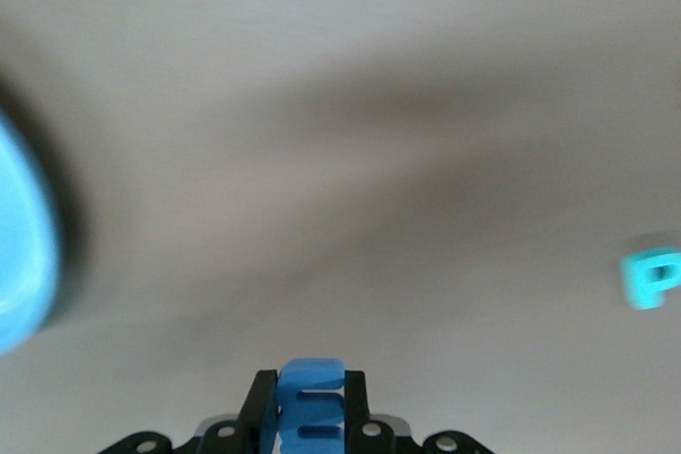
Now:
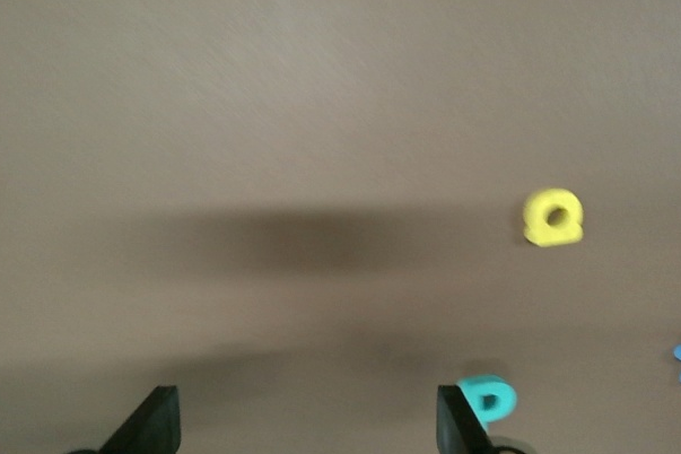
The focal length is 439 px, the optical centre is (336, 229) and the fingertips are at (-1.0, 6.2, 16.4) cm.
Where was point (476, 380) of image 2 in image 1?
[644, 255]
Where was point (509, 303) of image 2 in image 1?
[679, 171]
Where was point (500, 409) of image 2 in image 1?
[677, 276]
